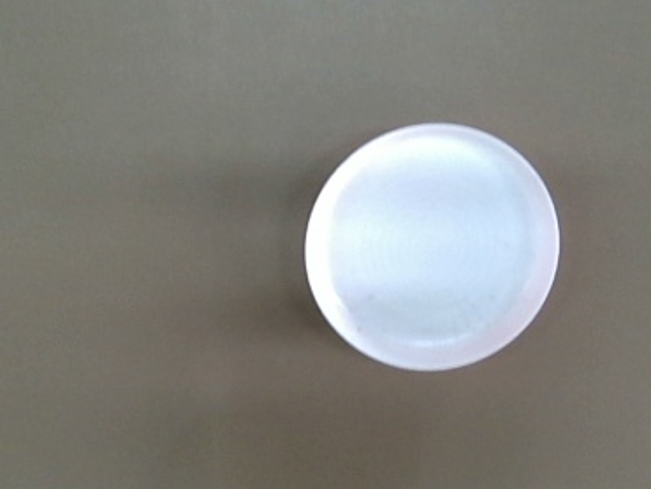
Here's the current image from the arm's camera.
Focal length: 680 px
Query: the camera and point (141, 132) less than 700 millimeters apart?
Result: Yes.
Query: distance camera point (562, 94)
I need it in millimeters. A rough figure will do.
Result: 488
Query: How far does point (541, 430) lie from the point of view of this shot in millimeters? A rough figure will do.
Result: 551
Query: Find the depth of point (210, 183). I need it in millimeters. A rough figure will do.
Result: 509
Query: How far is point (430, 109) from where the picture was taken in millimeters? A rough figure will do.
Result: 492
